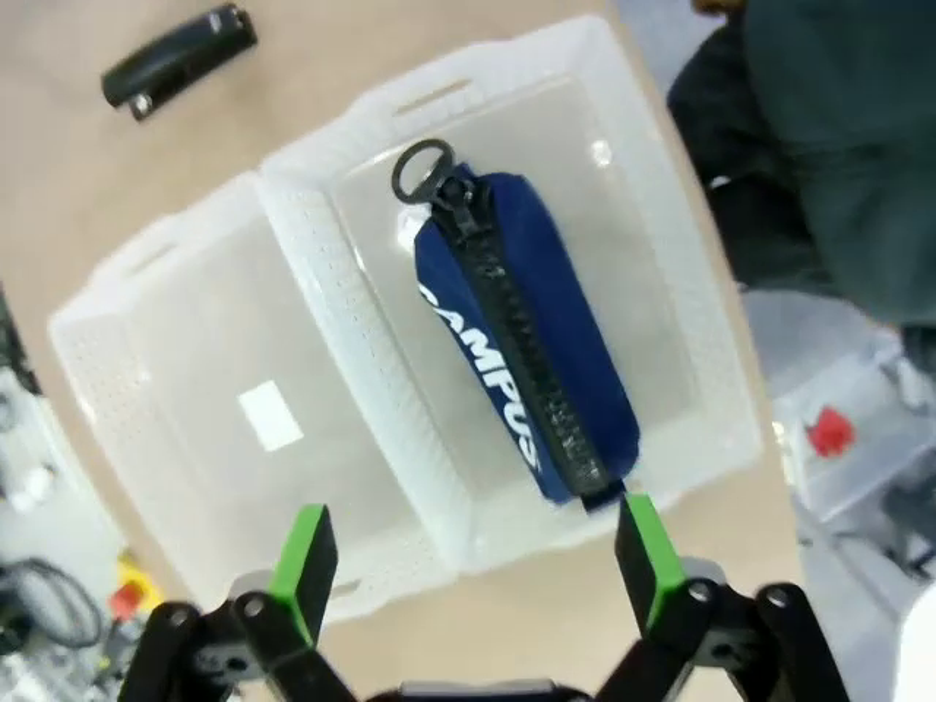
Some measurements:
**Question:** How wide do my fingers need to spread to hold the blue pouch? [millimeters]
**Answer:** 85

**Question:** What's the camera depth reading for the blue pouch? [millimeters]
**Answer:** 267

